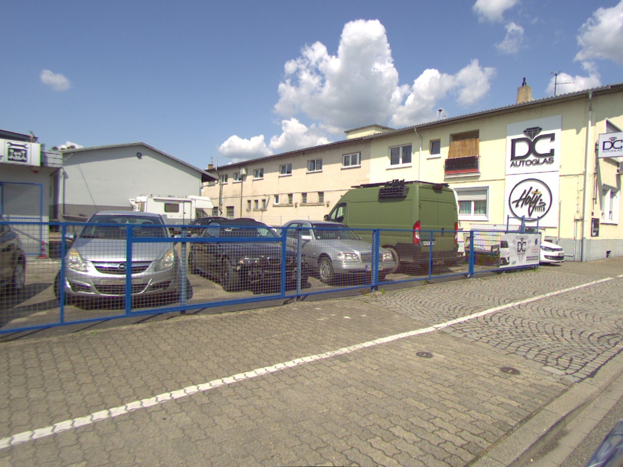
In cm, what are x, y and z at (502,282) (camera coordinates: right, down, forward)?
(485, 119, 966)

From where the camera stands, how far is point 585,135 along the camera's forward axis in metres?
16.8

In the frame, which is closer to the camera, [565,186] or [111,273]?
[111,273]

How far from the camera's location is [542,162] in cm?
1808

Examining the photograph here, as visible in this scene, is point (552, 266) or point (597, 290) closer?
point (597, 290)

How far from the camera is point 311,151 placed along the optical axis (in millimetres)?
31865

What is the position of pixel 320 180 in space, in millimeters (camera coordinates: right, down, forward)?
(754, -4092, 30955)

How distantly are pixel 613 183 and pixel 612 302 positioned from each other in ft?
46.3

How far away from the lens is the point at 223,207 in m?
44.1

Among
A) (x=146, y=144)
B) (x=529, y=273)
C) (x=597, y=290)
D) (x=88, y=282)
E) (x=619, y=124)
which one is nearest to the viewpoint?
(x=88, y=282)

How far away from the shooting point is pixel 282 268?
714 centimetres

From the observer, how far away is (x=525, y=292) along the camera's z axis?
826 centimetres

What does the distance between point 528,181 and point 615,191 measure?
496 centimetres

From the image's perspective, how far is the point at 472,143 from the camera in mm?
20668

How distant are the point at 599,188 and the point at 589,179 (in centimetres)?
64

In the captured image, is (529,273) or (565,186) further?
(565,186)

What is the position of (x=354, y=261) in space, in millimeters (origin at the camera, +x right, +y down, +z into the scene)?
(952, 597, 8449)

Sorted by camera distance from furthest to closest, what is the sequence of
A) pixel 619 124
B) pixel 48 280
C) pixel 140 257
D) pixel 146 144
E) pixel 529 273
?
pixel 146 144
pixel 619 124
pixel 529 273
pixel 140 257
pixel 48 280

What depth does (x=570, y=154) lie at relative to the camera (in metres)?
17.3

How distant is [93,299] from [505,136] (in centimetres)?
1991

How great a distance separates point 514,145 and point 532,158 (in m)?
1.10

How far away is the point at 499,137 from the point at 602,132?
439cm

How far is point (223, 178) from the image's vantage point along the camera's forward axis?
44.2 meters
